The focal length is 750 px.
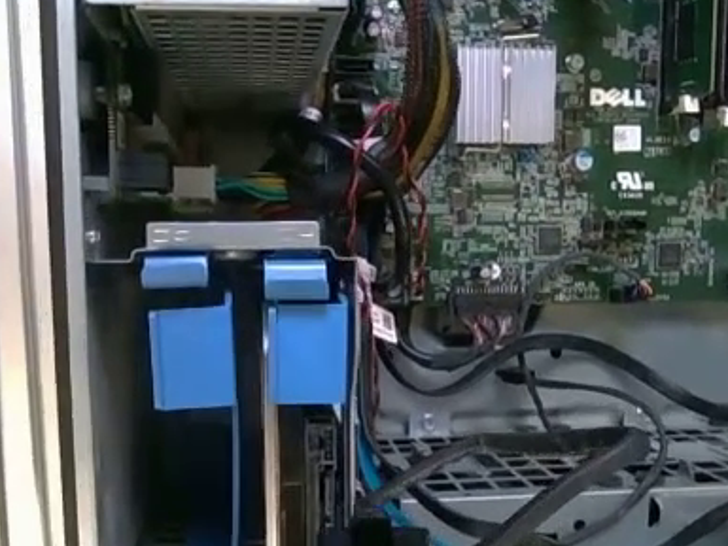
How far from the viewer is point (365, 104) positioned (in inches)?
11.88

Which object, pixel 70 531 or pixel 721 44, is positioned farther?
pixel 721 44

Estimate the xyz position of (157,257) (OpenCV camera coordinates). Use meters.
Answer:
(-0.053, -0.004, 0.189)

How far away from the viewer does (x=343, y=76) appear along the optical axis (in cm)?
32.4

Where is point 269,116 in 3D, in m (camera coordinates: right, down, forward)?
(-0.040, -0.065, 0.314)

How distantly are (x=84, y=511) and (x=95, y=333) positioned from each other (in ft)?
0.145

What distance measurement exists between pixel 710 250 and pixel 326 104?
192 millimetres

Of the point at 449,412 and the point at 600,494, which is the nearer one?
the point at 600,494

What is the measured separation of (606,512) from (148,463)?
0.576 feet

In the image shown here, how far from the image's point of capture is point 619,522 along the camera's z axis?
272mm

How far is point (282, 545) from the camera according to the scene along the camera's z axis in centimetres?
20.0

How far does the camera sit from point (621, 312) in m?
0.367

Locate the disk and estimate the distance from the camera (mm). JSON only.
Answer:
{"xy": [309, 475], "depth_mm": 200}

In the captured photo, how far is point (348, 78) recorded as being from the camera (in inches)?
12.78

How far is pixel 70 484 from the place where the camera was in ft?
0.576

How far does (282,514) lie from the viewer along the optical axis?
0.200m

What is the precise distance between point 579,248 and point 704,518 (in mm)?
134

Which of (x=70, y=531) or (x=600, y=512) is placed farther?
(x=600, y=512)
